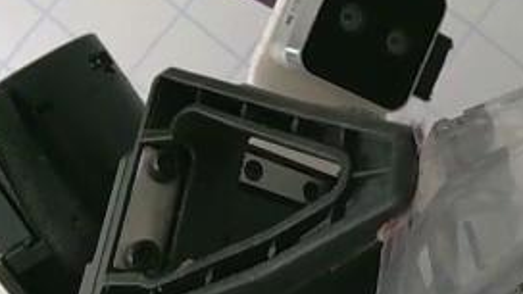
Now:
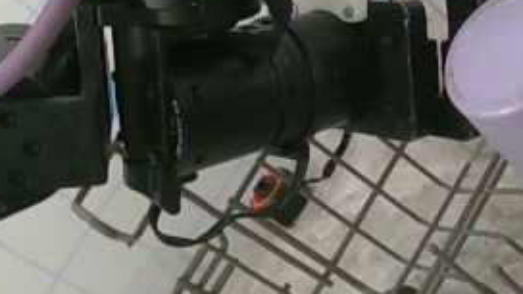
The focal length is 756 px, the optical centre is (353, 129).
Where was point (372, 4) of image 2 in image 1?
moved
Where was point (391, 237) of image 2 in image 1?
out of view
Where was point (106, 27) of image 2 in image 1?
moved
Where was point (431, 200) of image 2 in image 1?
out of view
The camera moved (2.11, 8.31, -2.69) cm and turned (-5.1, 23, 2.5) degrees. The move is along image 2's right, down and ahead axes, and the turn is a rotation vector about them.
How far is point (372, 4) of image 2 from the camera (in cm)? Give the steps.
In image 1: it moved, so can't triangulate
Estimated depth ≈ 34.7 cm
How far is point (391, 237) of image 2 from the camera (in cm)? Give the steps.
In image 1: out of view, so can't triangulate
Estimated depth ≈ 59.2 cm
